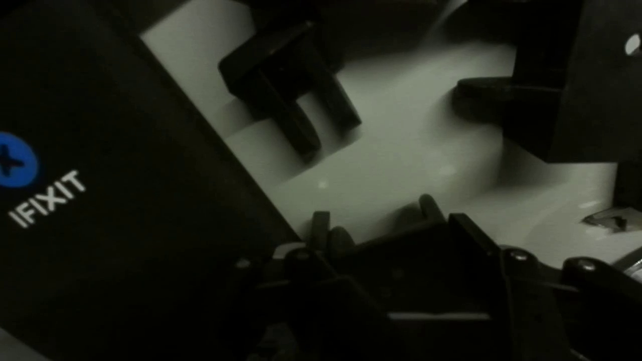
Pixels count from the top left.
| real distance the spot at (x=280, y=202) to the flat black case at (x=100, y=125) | 8.1 cm |
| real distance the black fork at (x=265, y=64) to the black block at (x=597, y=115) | 11.3 cm |
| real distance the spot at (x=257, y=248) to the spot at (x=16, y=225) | 9.5 cm |
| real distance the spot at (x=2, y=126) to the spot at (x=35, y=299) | 7.9 cm |
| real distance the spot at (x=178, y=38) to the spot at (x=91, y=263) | 10.2 cm |
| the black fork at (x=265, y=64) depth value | 12.8 cm |
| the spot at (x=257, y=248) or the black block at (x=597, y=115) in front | The black block at (x=597, y=115) |
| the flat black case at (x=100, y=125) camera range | 13.5 cm |
